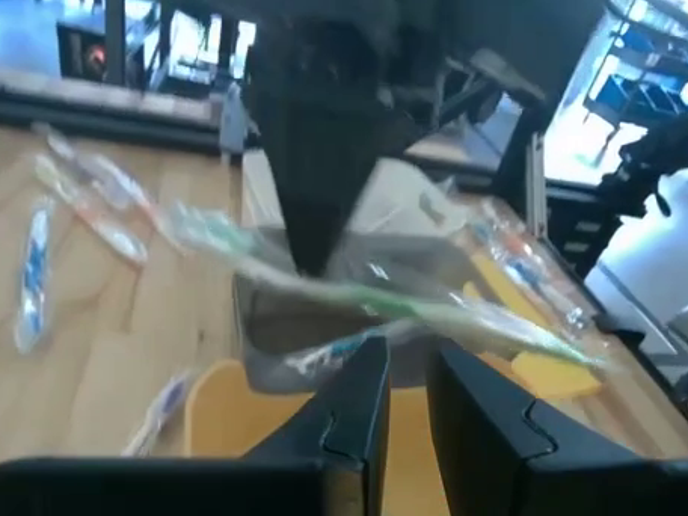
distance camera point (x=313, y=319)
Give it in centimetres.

42 cm

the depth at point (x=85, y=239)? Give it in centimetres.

45 cm

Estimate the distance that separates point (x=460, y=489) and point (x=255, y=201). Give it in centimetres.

36 cm

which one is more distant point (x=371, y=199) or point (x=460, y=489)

point (x=371, y=199)

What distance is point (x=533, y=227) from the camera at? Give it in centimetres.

68 cm

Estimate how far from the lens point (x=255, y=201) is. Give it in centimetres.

42 cm

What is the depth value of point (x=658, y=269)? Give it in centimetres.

266 cm

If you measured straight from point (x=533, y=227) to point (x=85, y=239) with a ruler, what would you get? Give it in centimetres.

55 cm

